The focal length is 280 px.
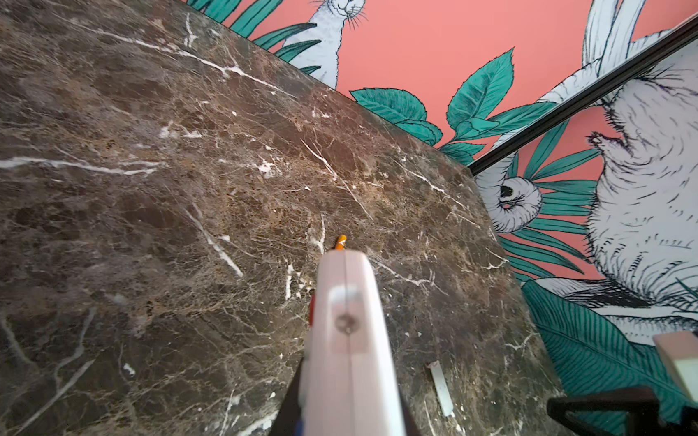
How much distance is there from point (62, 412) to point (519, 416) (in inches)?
24.04

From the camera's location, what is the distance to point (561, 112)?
2.595 ft

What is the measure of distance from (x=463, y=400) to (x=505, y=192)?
657 mm

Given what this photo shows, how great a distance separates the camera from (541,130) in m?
0.827

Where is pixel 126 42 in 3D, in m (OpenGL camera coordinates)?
(-0.260, 0.192, -0.310)

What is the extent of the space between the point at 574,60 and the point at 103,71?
0.918 meters

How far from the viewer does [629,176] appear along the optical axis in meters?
0.677

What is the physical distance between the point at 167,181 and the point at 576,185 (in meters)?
0.926

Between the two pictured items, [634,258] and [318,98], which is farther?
[634,258]

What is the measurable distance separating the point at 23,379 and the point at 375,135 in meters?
0.566

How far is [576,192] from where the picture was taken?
752mm

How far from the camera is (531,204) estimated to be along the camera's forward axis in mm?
829

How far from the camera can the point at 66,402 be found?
0.177 meters

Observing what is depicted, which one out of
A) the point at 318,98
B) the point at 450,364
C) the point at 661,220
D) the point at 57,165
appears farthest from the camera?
the point at 661,220

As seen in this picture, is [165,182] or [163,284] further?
[165,182]

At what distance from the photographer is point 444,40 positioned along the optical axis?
0.576 metres

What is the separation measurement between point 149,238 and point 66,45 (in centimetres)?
20.9

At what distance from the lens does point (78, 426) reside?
0.578 ft

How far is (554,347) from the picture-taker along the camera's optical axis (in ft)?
2.409

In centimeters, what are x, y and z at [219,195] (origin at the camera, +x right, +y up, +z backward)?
(-14.5, 2.4, -30.6)

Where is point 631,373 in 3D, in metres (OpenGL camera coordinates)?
(0.611, -0.315, -0.627)

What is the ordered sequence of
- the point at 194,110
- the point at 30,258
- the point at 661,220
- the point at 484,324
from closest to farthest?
the point at 30,258
the point at 194,110
the point at 484,324
the point at 661,220

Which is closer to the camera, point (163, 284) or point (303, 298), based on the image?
point (163, 284)
